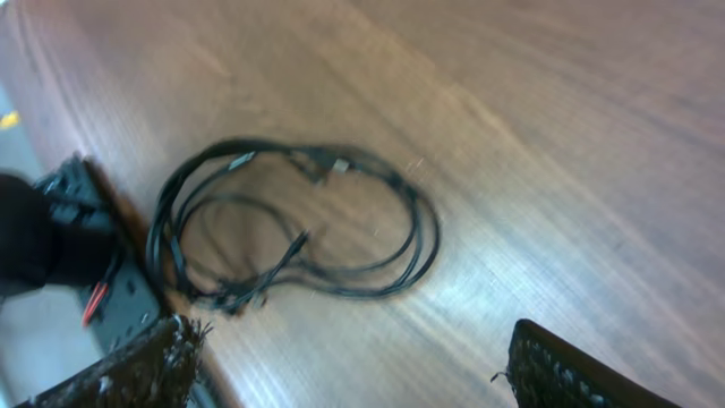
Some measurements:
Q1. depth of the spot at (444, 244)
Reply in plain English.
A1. In this image, the depth of the spot at (444, 244) is roughly 13.1 inches.

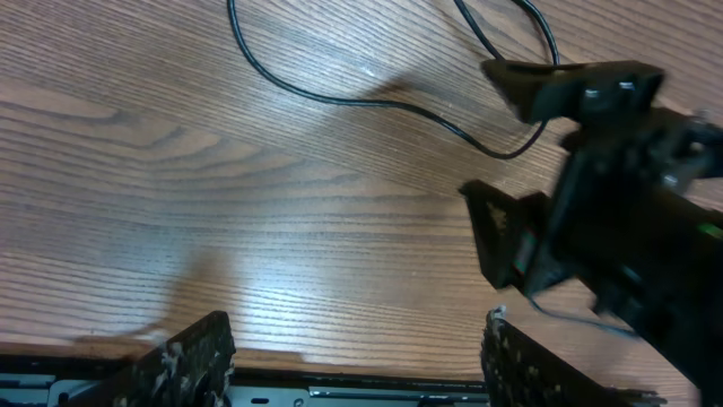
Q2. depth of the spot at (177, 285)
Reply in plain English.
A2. In this image, the depth of the spot at (177, 285) is roughly 12.0 inches.

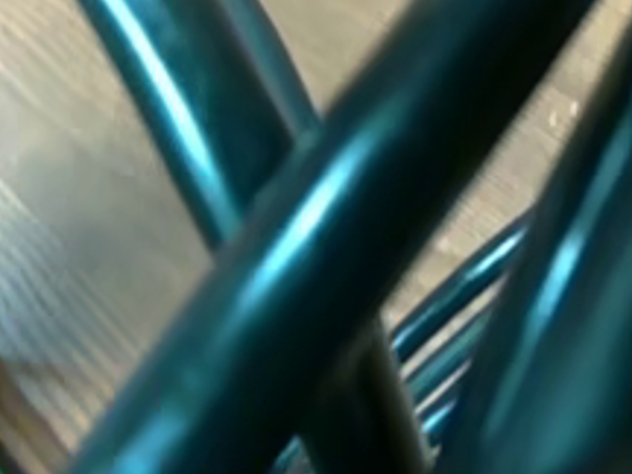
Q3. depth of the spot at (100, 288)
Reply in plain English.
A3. In this image, the depth of the spot at (100, 288) is roughly 19.3 inches.

